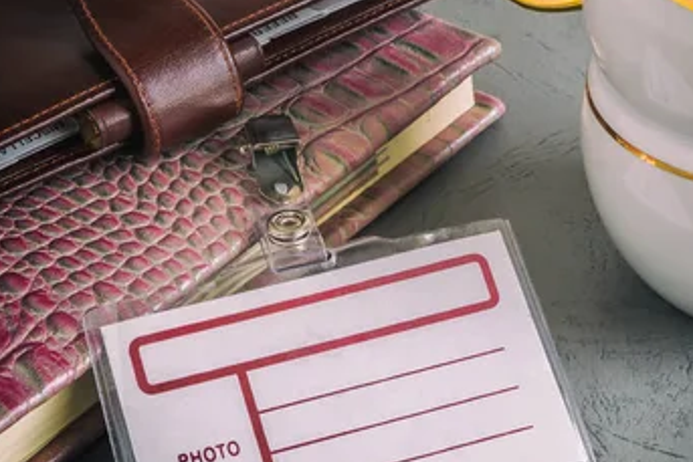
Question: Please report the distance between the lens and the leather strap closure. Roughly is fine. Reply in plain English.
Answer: Maybe 563 mm.

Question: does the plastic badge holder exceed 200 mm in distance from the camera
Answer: yep

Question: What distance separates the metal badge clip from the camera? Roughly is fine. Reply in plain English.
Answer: 568 mm.

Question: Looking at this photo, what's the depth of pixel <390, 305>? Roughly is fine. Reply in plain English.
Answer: 553 mm.

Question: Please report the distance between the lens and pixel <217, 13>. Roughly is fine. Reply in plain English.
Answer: It's 577 mm away.

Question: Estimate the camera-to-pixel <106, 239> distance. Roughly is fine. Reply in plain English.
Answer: About 555 mm.

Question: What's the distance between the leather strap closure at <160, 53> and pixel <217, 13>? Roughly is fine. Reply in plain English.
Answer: Just about 21 mm.

